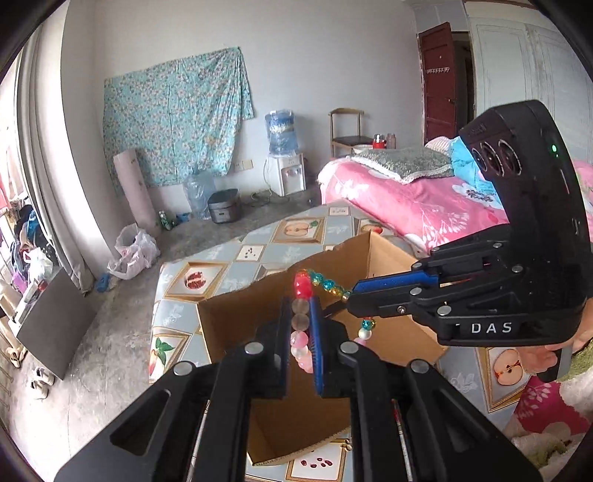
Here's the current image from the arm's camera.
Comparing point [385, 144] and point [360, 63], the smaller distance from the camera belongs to point [385, 144].
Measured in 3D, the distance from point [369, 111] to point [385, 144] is 4.6 ft.
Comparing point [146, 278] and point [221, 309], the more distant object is point [146, 278].
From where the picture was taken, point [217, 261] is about 1.8 ft away.
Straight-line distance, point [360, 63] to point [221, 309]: 8.7 ft.
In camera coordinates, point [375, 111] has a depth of 7.0 ft.
